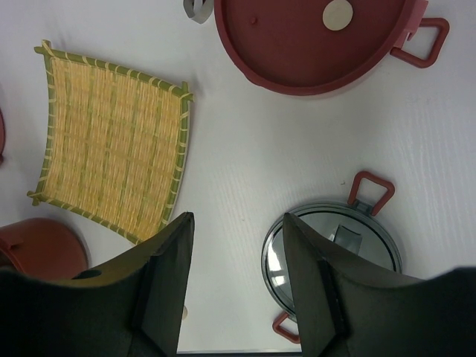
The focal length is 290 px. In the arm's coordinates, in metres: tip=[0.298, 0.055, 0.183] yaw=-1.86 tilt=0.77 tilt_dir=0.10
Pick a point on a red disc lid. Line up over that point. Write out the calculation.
Red disc lid: pixel (278, 41)
Where the gripper would land: (294, 173)
Offset right in the picture ≈ -0.004 m
Offset up in the picture ≈ 0.114 m
Picture right, in the arm's axes = (cos(yaw), sin(yaw)) = (cos(-1.86), sin(-1.86)) = (-0.285, -0.958)
Picture up, in the arm's axes = (-sin(yaw), cos(yaw)) = (0.958, -0.285)
Move = offset right * picture right + offset up * picture up = -0.004 * (-0.285, -0.958) + 0.114 * (0.958, -0.285) = (0.110, -0.029) m
Goal = tip + move = (0.298, 0.055) + (0.110, -0.029) = (0.408, 0.026) m
Distance to move = sqrt(0.110^2 + (-0.029)^2) = 0.114 m
Lined up to begin with (within 0.02 m)? 0.114 >= 0.02, so no
